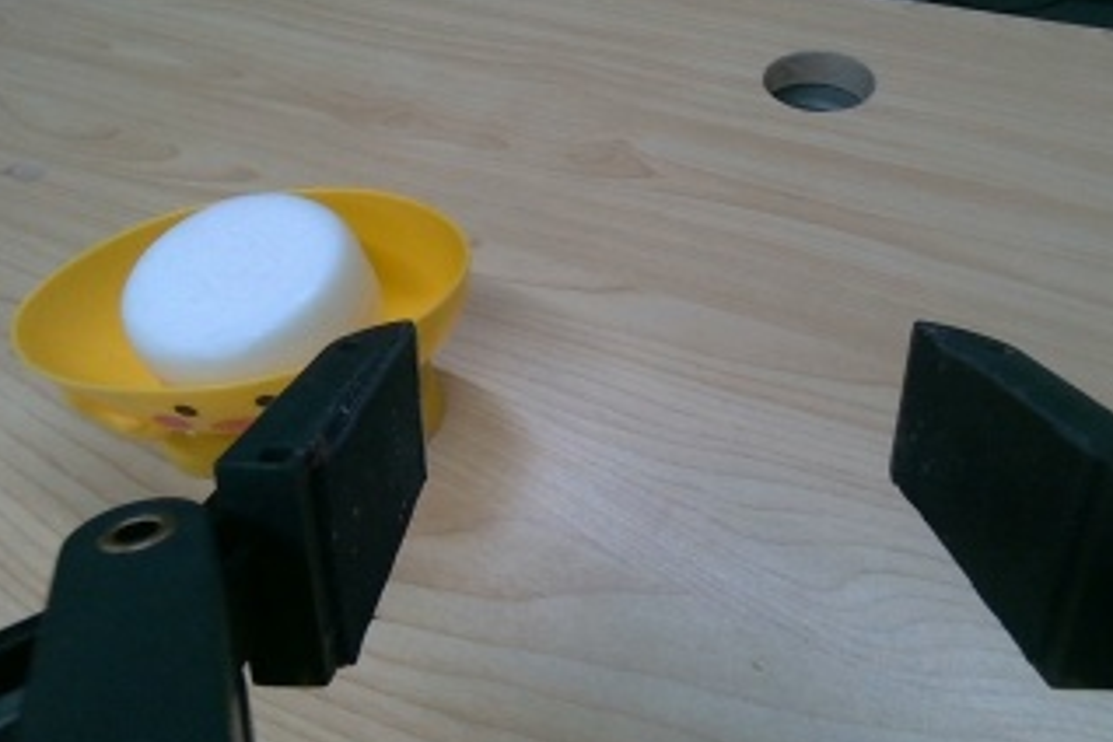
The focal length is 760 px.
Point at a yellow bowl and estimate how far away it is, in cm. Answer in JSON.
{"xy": [71, 341], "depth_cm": 21.5}
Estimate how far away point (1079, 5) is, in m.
1.615
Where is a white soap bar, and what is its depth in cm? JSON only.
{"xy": [250, 285], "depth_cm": 19.7}
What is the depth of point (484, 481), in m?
0.229
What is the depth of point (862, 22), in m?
0.375
